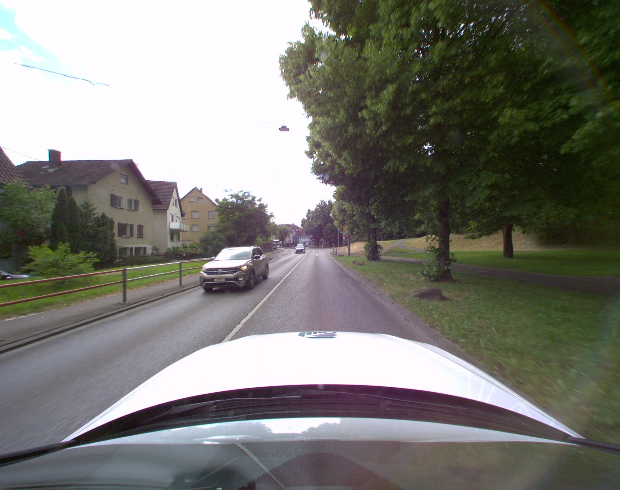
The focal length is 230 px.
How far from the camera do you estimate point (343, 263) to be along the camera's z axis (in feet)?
54.9

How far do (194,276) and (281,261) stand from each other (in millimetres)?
11292

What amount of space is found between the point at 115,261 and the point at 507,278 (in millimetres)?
26024

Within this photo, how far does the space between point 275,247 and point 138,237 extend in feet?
107

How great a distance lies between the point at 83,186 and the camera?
18649mm

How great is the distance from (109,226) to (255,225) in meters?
11.9

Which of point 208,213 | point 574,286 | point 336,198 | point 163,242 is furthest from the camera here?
point 208,213

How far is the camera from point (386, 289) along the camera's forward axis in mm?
6926

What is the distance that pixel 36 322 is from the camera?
15.2 feet

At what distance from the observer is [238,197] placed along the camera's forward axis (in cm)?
2541

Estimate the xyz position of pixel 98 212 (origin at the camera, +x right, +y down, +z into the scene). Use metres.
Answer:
(-18.90, -2.73, 20.31)

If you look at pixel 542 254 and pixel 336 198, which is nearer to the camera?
pixel 336 198

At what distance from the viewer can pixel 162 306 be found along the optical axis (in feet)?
20.1

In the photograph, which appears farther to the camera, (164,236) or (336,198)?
(164,236)

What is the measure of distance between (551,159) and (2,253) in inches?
1037

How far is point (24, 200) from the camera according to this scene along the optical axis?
46.7 feet

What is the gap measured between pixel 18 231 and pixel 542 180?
26424 millimetres

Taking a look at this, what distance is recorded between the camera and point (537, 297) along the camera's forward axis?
5337 mm

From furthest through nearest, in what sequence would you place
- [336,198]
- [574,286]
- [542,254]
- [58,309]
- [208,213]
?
1. [208,213]
2. [542,254]
3. [336,198]
4. [574,286]
5. [58,309]

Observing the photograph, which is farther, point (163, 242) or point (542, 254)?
point (163, 242)

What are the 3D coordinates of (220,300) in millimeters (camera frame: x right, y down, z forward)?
(-2639, 1576, 6494)

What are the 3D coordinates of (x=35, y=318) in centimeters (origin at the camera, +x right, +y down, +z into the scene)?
(-587, 154, 488)

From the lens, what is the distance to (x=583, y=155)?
4498mm
